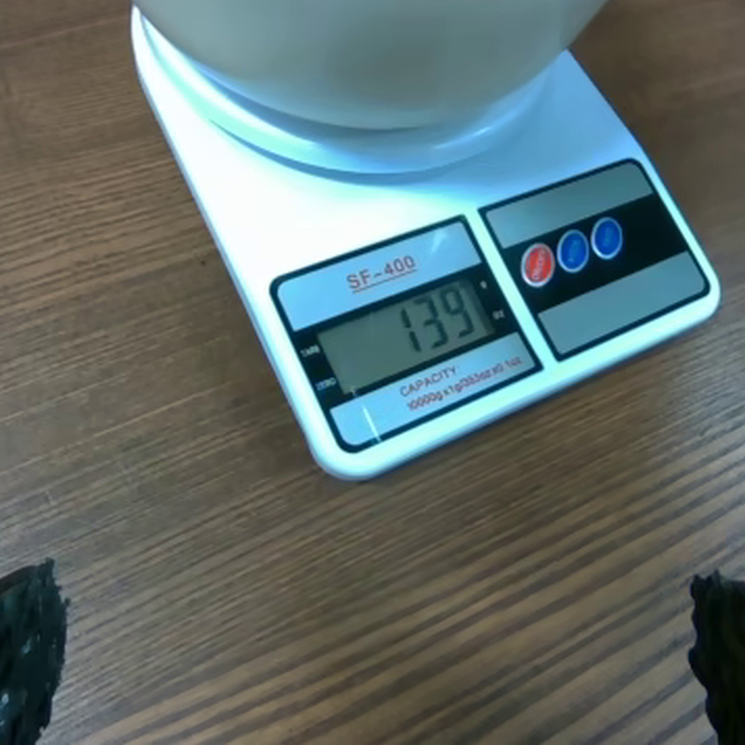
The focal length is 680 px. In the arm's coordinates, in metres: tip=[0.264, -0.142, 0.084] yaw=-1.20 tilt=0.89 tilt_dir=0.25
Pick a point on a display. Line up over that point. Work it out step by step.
Display: at (403, 330)
Going straight down, the gripper lands at: (338, 640)
Error right in the picture ≈ 0.013 m
Error up in the picture ≈ 0.084 m
Picture right, in the arm's axes = (cos(yaw), sin(yaw)) = (cos(-1.20), sin(-1.20)) = (0.362, -0.932)
Picture up, in the arm's axes = (-sin(yaw), cos(yaw)) = (0.932, 0.362)
Move = error right · picture right + error up · picture up = 0.013 · (0.362, -0.932) + 0.084 · (0.932, 0.362) = (0.083, 0.018) m
Goal = tip + move = (0.264, -0.142) + (0.083, 0.018) = (0.347, -0.124) m
Distance to move = √(0.083² + 0.018²) = 0.085 m
Lined up before moving (within 0.02 m)? 0.085 ≥ 0.02, so no
